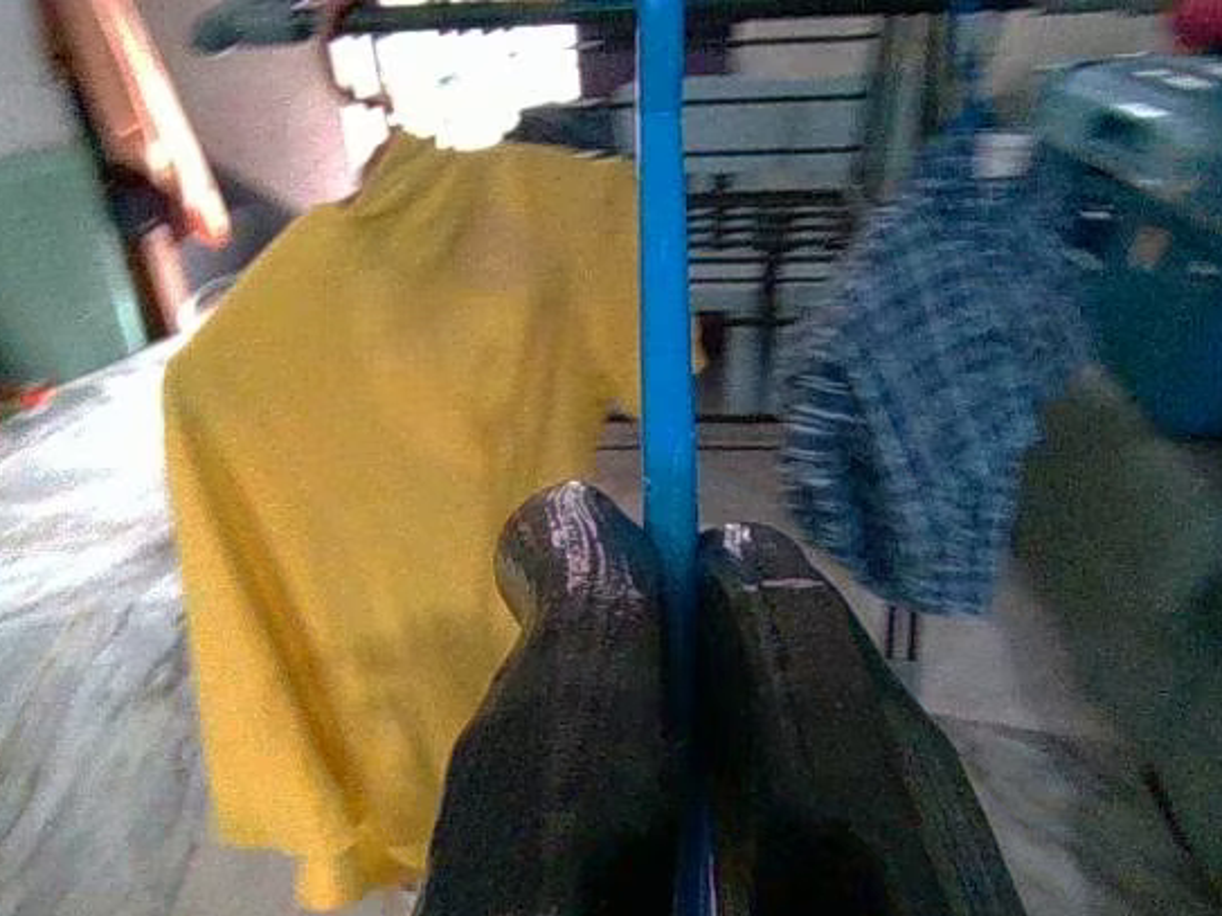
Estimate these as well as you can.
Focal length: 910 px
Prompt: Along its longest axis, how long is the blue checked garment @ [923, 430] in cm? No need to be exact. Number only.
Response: 28

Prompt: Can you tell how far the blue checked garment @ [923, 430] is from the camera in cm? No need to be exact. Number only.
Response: 52

